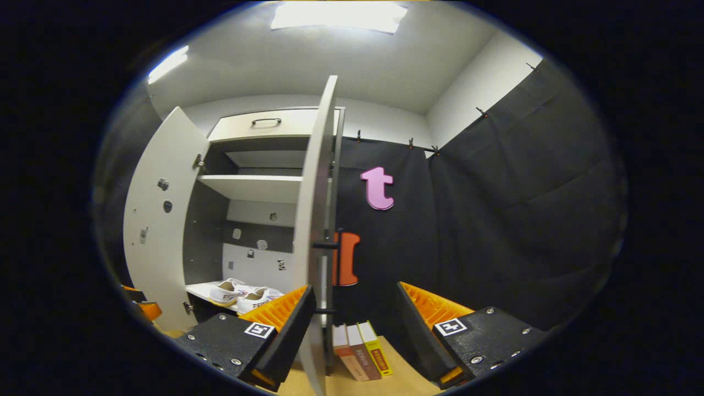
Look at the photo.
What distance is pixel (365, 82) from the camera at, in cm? Around 156.8 centimetres
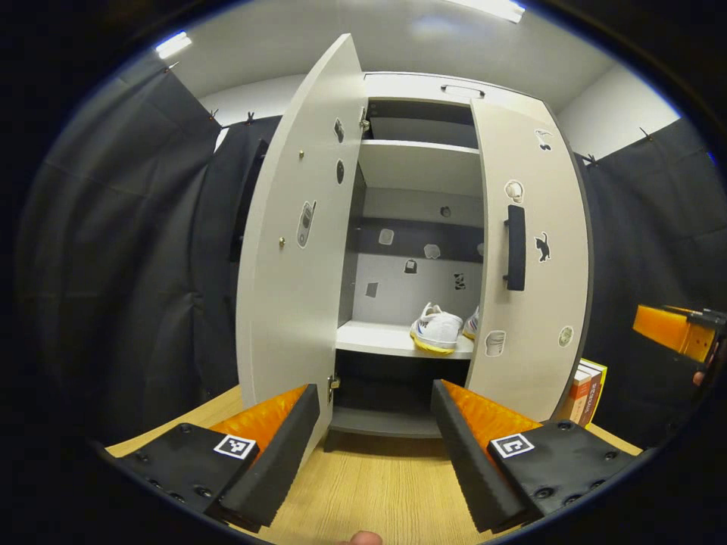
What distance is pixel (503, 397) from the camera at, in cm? Around 33.2 centimetres
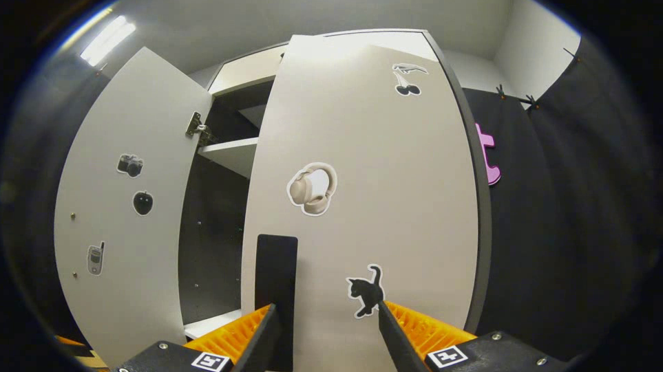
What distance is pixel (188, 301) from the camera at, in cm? Around 34.2 centimetres
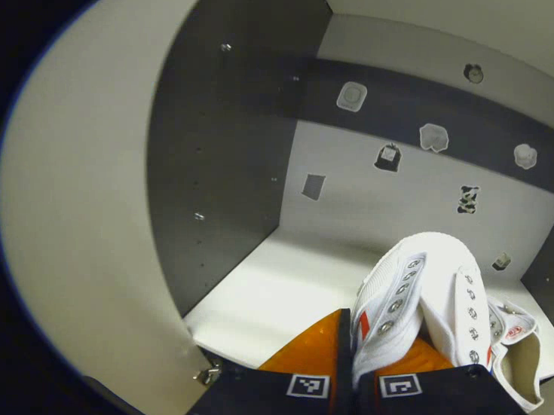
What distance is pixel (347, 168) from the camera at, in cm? Around 28.8 centimetres
